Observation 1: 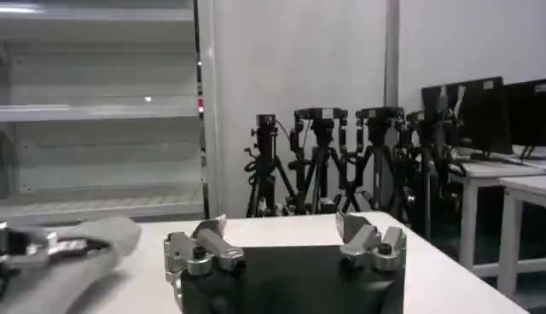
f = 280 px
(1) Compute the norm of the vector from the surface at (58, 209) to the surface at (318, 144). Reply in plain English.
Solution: In the real scene, the surface at (58, 209) and the surface at (318, 144) are separated by 108cm, point to point.
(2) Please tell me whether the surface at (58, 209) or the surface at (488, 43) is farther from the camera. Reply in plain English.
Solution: Of the two, the surface at (58, 209) and the surface at (488, 43), the farther is the surface at (488, 43).
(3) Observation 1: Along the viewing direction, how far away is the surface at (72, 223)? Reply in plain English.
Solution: In camera coordinates, the surface at (72, 223) has a depth of 103cm.
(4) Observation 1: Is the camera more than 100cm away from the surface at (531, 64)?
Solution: Yes.
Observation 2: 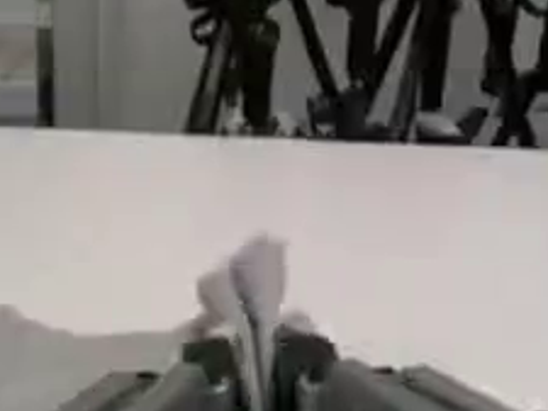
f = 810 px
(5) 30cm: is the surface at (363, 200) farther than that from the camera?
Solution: Yes.
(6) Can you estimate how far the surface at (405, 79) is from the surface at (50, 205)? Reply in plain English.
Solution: The real-world distance between the surface at (50, 205) and the surface at (405, 79) is approximately 77cm.
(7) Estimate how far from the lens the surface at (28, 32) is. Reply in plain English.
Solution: The range from the camera to the surface at (28, 32) is 125cm.
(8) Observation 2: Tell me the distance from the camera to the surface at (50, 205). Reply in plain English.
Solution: The estimated depth of the surface at (50, 205) from the camera is 45cm.
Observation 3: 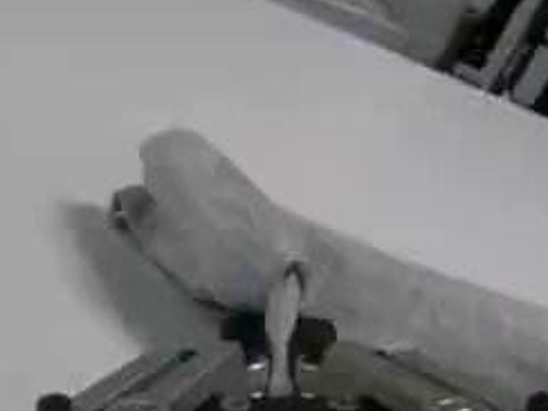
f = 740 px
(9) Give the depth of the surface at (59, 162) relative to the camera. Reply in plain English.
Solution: The depth of the surface at (59, 162) is 27cm.
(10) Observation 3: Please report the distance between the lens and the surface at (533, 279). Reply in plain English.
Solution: The range from the camera to the surface at (533, 279) is 37cm.
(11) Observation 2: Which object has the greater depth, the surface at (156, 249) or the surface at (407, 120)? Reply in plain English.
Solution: Comparing the surface at (156, 249) with the surface at (407, 120), the object at greater depth is the surface at (407, 120).
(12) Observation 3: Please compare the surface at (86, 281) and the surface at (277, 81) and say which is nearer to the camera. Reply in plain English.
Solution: Measured from the camera, the closer of the surface at (86, 281) and the surface at (277, 81) is the surface at (86, 281).
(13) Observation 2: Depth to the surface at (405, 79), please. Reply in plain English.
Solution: From where the picture was taken, the surface at (405, 79) is about 113cm away.
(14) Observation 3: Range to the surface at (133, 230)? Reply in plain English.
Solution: The range from the camera to the surface at (133, 230) is 26cm.
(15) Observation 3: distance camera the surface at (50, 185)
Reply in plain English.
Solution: Looking through the camera, the surface at (50, 185) is about 26cm away.
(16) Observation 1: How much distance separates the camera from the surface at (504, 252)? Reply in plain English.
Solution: In camera coordinates, the surface at (504, 252) has a depth of 107cm.
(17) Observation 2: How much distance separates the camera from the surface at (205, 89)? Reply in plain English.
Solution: The range from the camera to the surface at (205, 89) is 104cm.
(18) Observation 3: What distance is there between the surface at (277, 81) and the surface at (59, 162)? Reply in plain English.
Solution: The direct distance between the surface at (277, 81) and the surface at (59, 162) works out to 20cm.
